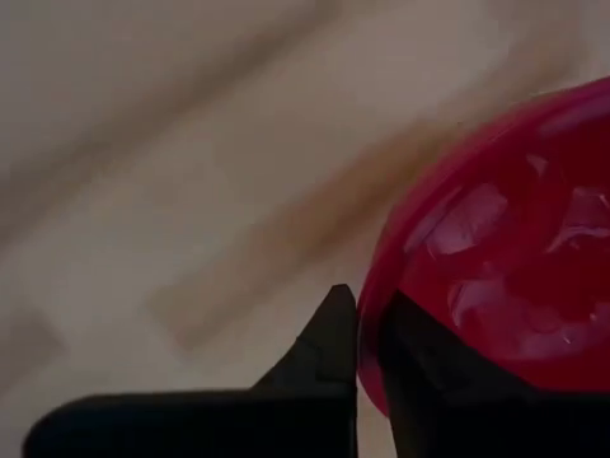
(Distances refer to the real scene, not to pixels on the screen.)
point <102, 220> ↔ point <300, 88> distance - 8.6 cm.
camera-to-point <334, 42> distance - 14.8 cm.
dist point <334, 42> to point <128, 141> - 8.1 cm.
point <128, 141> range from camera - 14.8 cm.
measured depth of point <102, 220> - 15.4 cm.
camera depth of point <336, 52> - 14.9 cm.
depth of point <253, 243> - 16.3 cm.
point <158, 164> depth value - 15.1 cm.
